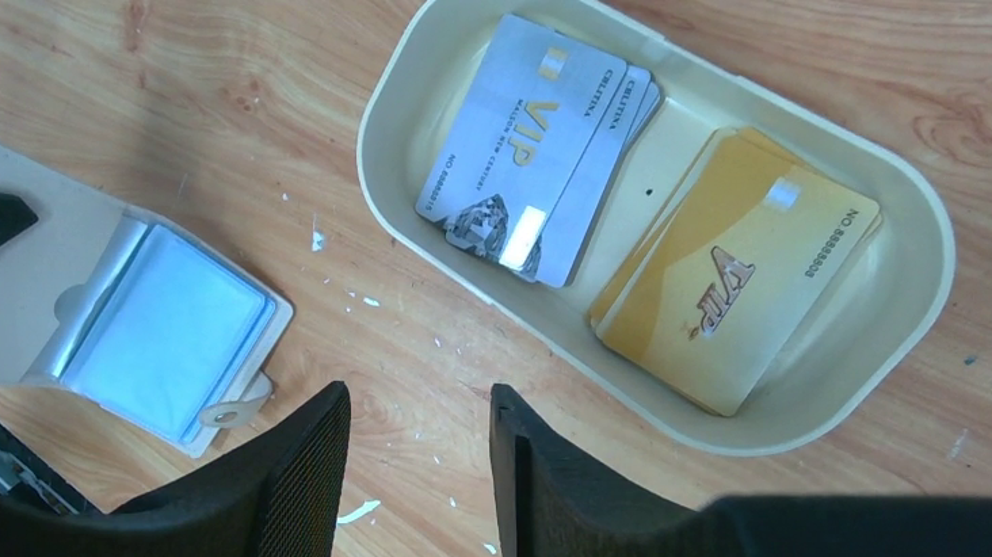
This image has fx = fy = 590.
* **L/R of the credit cards near (x=538, y=151) w.r.t. gripper:** right
* **the credit cards near (x=538, y=151) approach depth from the fingertips:** 0.116 meters
